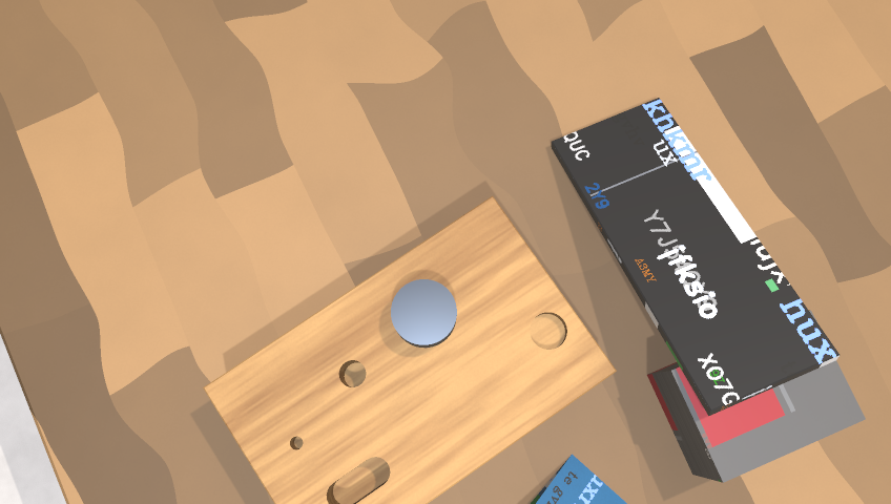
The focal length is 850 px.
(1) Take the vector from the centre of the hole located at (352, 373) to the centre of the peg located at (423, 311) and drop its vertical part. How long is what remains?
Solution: 36 millimeters.
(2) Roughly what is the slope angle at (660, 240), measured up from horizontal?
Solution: 20°.
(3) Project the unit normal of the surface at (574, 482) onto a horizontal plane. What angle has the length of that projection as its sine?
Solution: 25°.
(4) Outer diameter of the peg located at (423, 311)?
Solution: 25 millimeters.
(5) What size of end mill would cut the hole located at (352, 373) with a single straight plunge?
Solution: 11 millimeters.
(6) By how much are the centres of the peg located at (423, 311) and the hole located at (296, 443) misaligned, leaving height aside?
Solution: 69 millimeters.
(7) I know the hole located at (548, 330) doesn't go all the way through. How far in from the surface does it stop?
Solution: 6 millimeters.
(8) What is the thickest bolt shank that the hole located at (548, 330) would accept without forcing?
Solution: 15 millimeters.
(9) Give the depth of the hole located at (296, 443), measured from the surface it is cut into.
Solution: 10 millimeters.
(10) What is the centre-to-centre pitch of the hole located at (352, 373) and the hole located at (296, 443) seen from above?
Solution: 34 millimeters.
